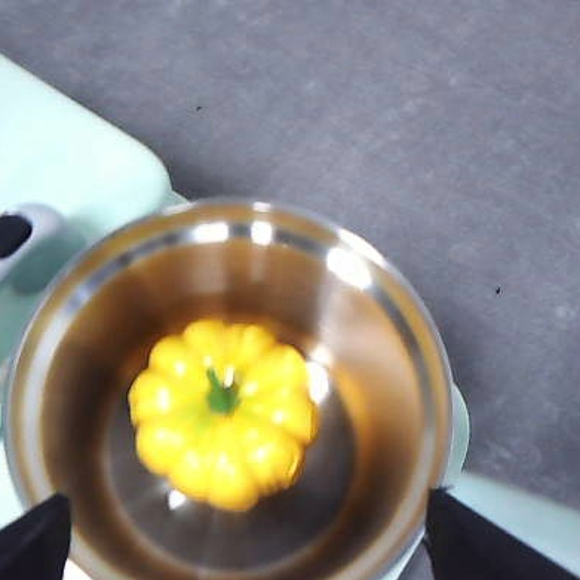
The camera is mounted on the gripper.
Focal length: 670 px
the pumpkin @ 223,411 camera depth (millimetres): 264
